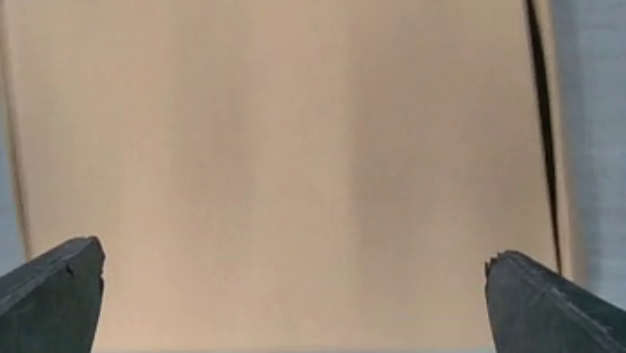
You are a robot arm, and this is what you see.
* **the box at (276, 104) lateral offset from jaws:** left 10 millimetres
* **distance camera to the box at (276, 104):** 291 millimetres
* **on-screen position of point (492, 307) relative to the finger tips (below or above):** below
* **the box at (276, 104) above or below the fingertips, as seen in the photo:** above
